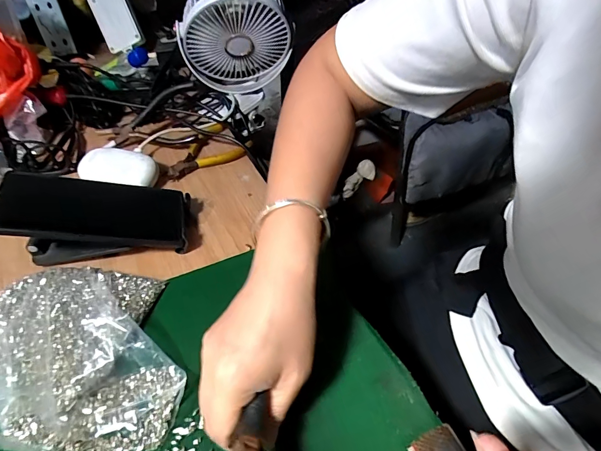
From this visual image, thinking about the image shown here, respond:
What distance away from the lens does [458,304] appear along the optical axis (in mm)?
355

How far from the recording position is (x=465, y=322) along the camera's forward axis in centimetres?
34.9

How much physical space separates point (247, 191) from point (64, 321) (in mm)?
227

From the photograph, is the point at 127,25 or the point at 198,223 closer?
the point at 198,223

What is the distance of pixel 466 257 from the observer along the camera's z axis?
1.343 ft

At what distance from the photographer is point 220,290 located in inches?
13.18

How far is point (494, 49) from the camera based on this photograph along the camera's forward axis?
0.780ft

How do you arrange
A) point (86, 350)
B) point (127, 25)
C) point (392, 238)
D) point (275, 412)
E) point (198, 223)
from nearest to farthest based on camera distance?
point (275, 412)
point (86, 350)
point (198, 223)
point (127, 25)
point (392, 238)

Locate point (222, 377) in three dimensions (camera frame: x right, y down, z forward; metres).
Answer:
(-0.045, 0.086, 0.210)

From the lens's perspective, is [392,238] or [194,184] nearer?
[194,184]

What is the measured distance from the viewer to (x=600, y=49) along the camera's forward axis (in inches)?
7.36

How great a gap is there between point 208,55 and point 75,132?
219mm

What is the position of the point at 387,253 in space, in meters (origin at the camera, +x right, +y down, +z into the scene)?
(0.320, 0.104, 1.452)

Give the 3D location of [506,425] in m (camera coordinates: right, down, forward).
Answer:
(0.149, 0.146, 0.293)

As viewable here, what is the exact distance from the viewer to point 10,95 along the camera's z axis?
444 mm

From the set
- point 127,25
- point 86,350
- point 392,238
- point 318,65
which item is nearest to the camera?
point 86,350

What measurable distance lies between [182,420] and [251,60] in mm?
479

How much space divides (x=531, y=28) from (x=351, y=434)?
0.265 m

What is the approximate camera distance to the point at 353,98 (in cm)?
30.7

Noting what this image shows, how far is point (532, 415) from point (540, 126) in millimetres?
202

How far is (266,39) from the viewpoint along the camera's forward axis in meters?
0.520

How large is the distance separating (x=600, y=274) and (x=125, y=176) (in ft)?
1.357
